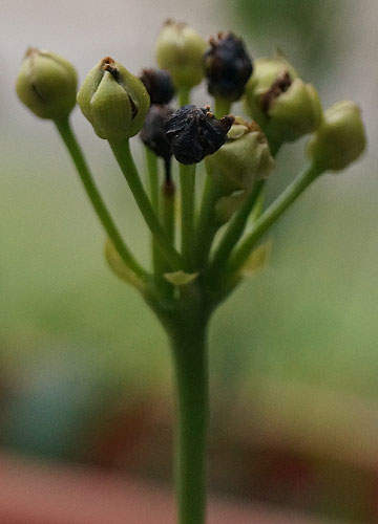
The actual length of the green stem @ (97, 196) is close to 15 millimetres.
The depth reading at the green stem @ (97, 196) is 95 millimetres.
